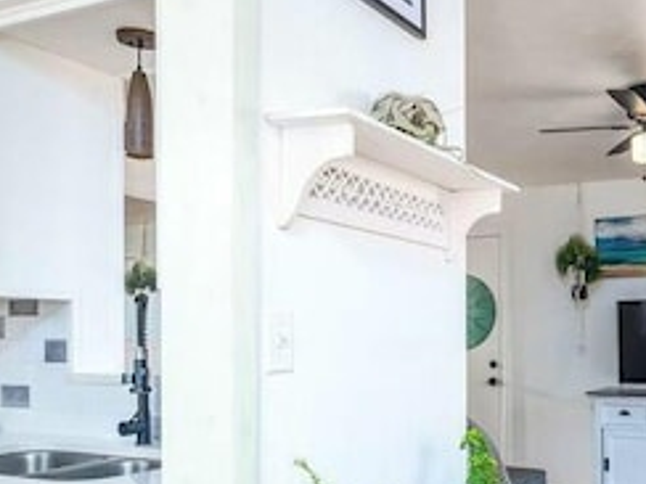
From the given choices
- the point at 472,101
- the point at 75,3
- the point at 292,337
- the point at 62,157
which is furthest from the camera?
the point at 472,101

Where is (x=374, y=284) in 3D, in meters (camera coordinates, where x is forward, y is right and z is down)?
(1.59, 0.12, 0.09)

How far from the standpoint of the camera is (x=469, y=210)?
5.96 feet

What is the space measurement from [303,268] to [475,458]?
597mm

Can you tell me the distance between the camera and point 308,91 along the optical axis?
1.46 meters

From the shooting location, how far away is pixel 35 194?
2.56m

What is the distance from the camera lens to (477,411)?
546cm

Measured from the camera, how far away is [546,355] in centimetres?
521

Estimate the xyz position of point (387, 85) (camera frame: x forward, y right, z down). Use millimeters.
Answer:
(1690, 159, -336)

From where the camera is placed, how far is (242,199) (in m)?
1.30

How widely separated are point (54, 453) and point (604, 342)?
381cm

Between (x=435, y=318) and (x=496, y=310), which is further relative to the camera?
(x=496, y=310)

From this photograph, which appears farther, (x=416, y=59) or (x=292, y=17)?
(x=416, y=59)

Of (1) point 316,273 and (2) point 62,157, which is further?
(2) point 62,157

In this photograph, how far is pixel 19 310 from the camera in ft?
8.83

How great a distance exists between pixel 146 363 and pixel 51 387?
0.48 m

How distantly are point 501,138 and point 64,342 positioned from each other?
260 centimetres

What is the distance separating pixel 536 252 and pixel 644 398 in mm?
1460

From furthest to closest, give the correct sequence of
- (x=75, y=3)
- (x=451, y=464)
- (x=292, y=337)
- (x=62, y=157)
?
1. (x=62, y=157)
2. (x=75, y=3)
3. (x=451, y=464)
4. (x=292, y=337)

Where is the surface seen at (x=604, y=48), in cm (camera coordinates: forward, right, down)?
(283, 111, -77)

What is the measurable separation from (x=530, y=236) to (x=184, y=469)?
176 inches

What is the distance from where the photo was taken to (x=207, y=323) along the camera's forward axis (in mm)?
1282

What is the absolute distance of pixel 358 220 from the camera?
1.54m
